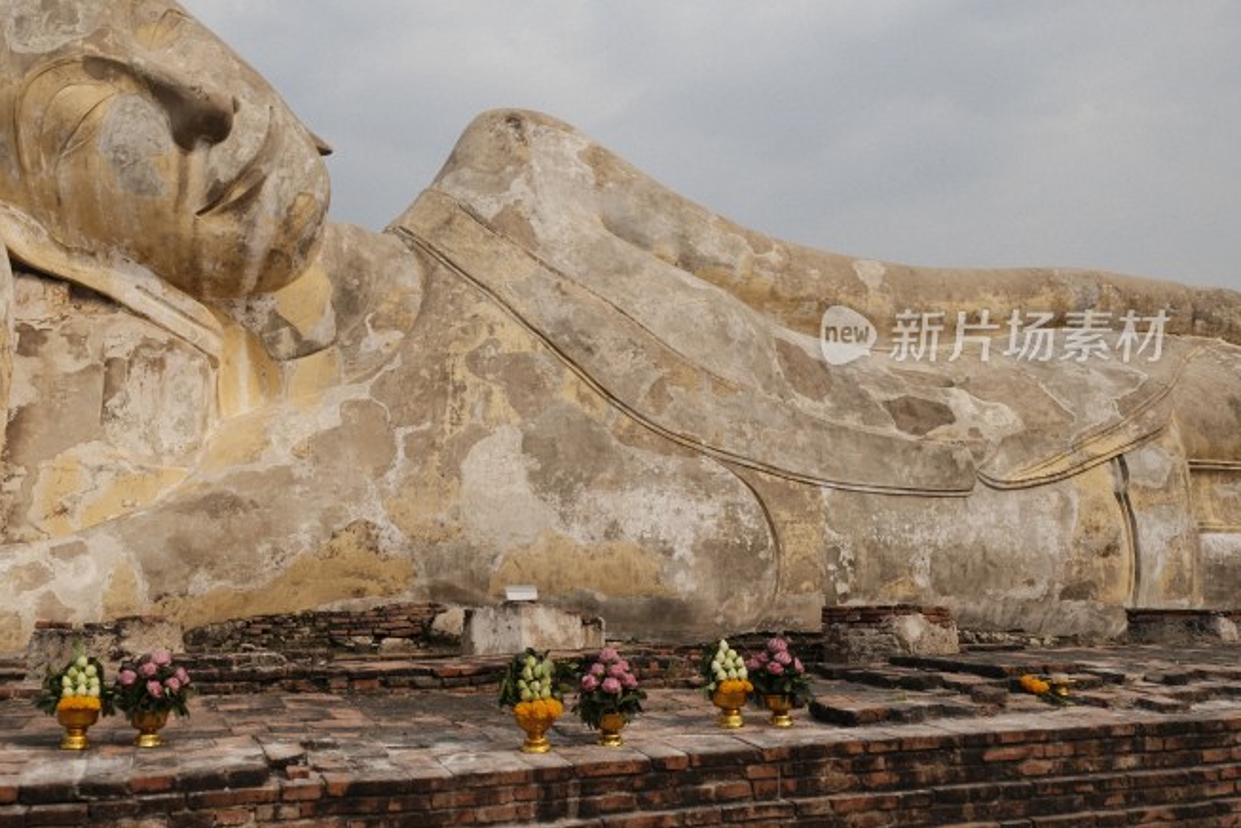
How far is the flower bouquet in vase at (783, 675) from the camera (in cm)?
534.8
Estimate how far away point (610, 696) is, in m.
4.930
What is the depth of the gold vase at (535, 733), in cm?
473.0
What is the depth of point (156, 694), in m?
4.715
